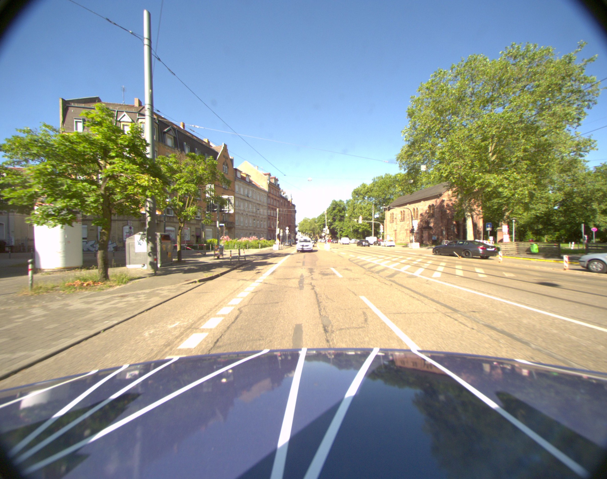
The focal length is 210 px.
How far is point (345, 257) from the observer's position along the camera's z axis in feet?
61.9

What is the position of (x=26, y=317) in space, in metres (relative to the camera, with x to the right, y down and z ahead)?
(-6.31, 1.72, 4.84)

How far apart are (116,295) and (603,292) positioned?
15.3 metres

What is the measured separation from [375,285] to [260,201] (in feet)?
168

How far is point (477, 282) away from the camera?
8.54 meters

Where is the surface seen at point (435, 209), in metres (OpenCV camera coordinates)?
(24.68, -6.19, 40.27)

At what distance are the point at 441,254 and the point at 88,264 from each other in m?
26.3

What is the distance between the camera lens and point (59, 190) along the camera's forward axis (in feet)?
20.1

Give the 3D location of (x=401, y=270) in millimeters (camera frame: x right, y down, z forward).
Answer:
(5170, 1552, 11437)

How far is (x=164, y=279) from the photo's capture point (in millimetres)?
8587

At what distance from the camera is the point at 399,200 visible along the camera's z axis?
5491 centimetres

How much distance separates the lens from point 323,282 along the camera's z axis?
8575 millimetres

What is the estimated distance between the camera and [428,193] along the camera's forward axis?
4402 centimetres

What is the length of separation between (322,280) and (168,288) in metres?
5.76

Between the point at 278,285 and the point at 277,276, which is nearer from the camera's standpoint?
the point at 278,285

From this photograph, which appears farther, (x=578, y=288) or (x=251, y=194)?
(x=251, y=194)

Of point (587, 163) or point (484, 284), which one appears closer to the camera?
point (484, 284)

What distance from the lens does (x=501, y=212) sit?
46.0 metres

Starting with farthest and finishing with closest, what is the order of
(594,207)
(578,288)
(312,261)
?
(594,207) → (312,261) → (578,288)

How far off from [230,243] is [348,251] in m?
17.0

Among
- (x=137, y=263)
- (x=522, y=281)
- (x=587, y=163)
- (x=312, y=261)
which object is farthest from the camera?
(x=587, y=163)

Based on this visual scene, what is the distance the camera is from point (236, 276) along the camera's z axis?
1022 centimetres

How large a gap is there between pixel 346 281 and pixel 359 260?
8328 millimetres
